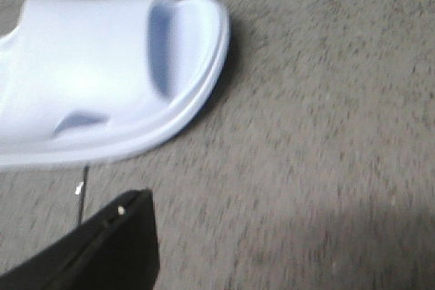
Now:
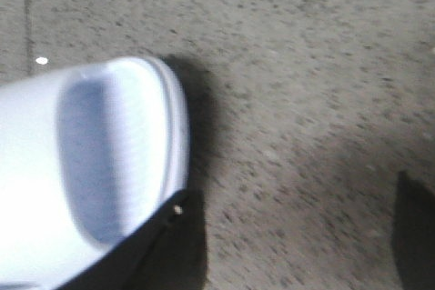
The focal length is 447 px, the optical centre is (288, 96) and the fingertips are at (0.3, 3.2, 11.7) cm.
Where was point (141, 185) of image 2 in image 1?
[185, 80]
